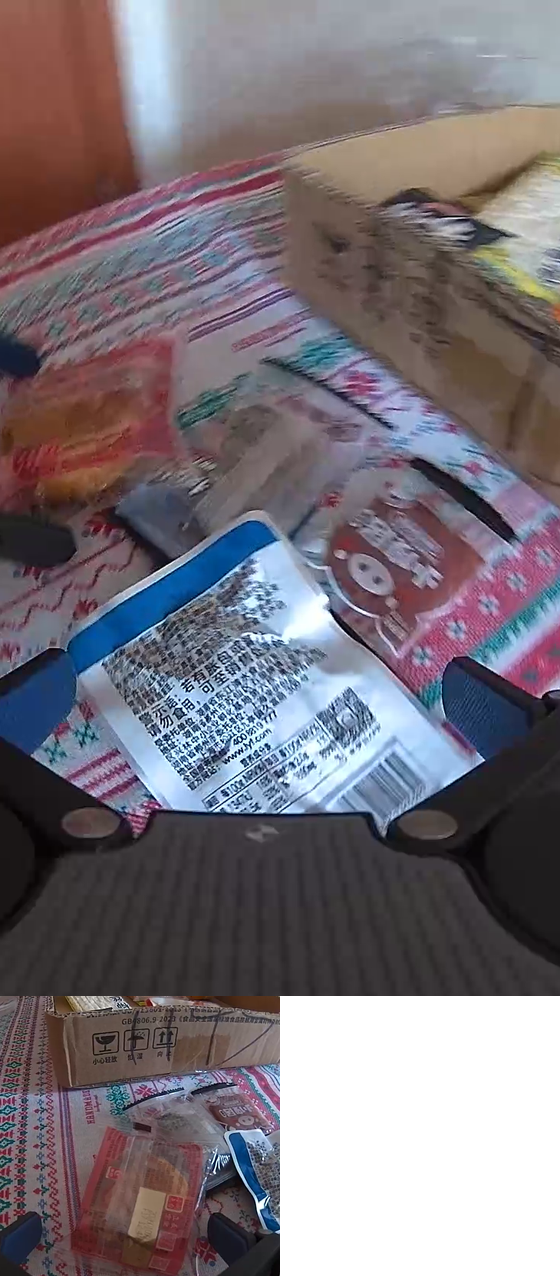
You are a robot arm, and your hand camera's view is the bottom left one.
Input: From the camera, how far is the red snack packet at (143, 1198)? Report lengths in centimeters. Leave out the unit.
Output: 14.2
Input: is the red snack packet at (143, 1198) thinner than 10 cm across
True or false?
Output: True.
